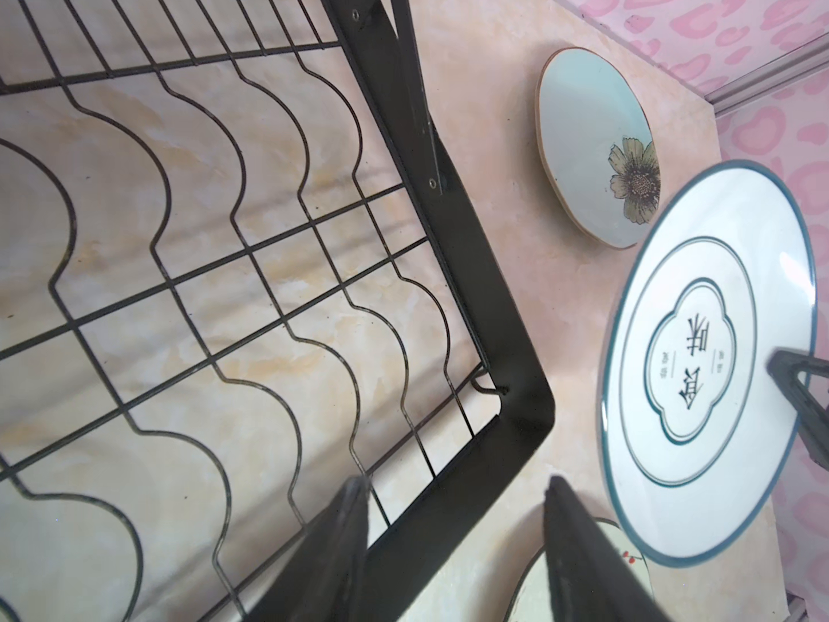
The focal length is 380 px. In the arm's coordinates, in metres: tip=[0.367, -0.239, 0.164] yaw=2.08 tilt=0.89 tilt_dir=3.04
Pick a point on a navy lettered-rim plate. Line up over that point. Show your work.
Navy lettered-rim plate: pixel (717, 297)
Where the gripper would land: (303, 429)
Gap right in the image ≈ 0.180 m
Gap up in the image ≈ 0.064 m
Image right, in the arm's axes = (cos(yaw), sin(yaw)) = (cos(2.08), sin(2.08)) = (-0.487, 0.873)
Image up, in the arm's axes = (-sin(yaw), cos(yaw)) = (-0.873, -0.487)
Move = gap right · image right + gap up · image up = 0.180 · (-0.487, 0.873) + 0.064 · (-0.873, -0.487) = (-0.144, 0.126) m
New position = tip + move = (0.367, -0.239) + (-0.144, 0.126) = (0.223, -0.113) m
Length of the move = √((-0.144)² + 0.126²) = 0.191 m
Lined up to begin with (within 0.02 m)? 0.191 ≥ 0.02, so no
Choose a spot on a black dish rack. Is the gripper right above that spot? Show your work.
Black dish rack: pixel (427, 531)
Where the gripper would land: (303, 429)
Gap right in the image ≈ 0.067 m
Gap up in the image ≈ -0.055 m
Image right, in the arm's axes = (cos(yaw), sin(yaw)) = (cos(2.08), sin(2.08)) = (-0.487, 0.873)
Image up, in the arm's axes = (-sin(yaw), cos(yaw)) = (-0.873, -0.487)
Move = gap right · image right + gap up · image up = 0.067 · (-0.487, 0.873) + (-0.055) · (-0.873, -0.487) = (0.015, 0.085) m
New position = tip + move = (0.367, -0.239) + (0.015, 0.085) = (0.382, -0.154) m
Length of the move = √(0.015² + 0.085²) = 0.086 m
Lined up (within 0.02 m)? 0.086 ≥ 0.02, so no
